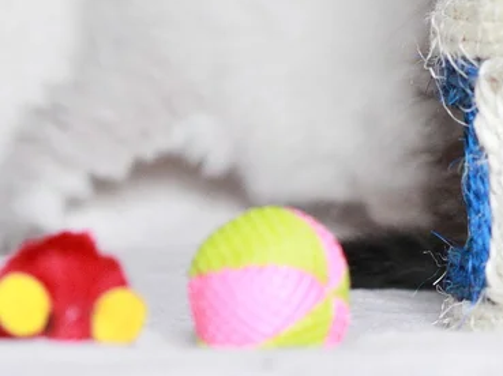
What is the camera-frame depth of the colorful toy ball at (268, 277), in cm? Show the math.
Opposite edges: (188, 277), (349, 277)
Physical size across the view ≈ 3.4 cm
Apparent size = 349 − 188 = 161 px
Focal length ≈ 3000 px
Distance = focal length × physical size / apparent size = 3000 × 3.4 / 161 = 63.4 cm
